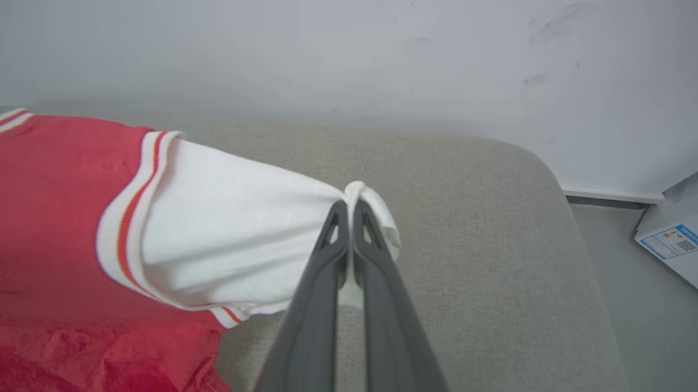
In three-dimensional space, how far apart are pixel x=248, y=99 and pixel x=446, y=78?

approx. 384 mm

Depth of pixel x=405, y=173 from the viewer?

approx. 349 mm

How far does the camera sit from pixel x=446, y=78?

approx. 461 mm

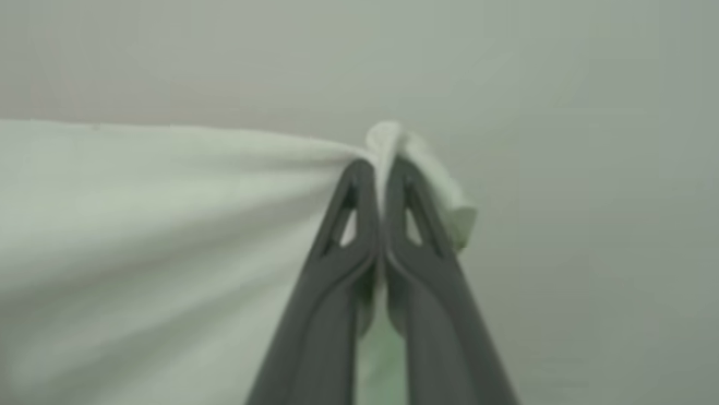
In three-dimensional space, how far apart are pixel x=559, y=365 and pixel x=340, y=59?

approx. 203 mm

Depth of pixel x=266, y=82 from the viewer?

approx. 209 mm

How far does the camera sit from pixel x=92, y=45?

approx. 195 mm

